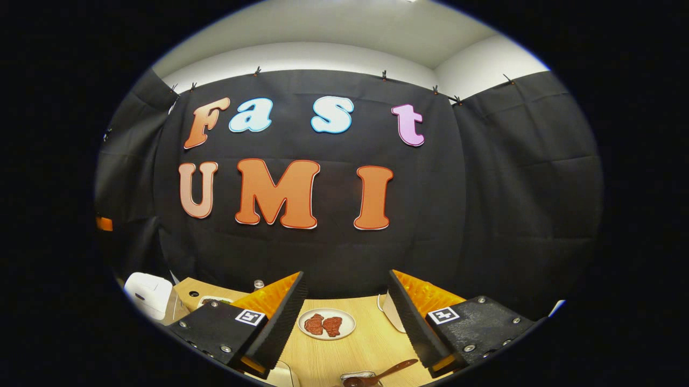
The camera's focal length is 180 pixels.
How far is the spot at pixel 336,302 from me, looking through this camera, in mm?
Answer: The camera is 618 mm from the spot at pixel 336,302.
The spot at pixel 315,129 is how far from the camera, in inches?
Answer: The camera is 27.7 in from the spot at pixel 315,129.
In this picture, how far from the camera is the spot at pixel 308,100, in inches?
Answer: Close to 27.5 in.
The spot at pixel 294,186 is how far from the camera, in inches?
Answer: Roughly 27.0 in from the viewpoint.
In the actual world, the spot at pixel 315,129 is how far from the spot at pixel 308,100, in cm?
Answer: 19.3 cm or so.
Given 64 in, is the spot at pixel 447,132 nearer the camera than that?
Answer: Yes
